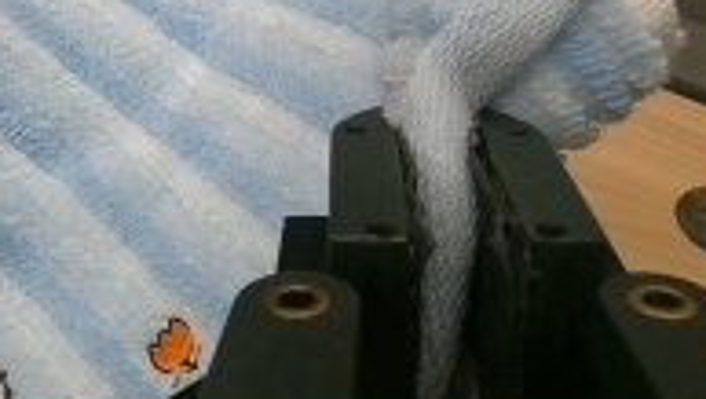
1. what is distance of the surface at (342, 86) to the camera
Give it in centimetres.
It's roughly 14.4 centimetres from the lens.
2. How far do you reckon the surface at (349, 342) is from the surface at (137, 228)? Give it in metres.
Around 0.079 metres.
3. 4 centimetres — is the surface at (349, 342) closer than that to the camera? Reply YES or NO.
NO
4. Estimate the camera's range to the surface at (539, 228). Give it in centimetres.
It's roughly 7.9 centimetres from the lens.
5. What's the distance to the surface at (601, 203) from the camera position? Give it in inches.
About 15.9 inches.
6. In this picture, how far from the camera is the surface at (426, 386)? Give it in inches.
Somewhere near 3.6 inches.
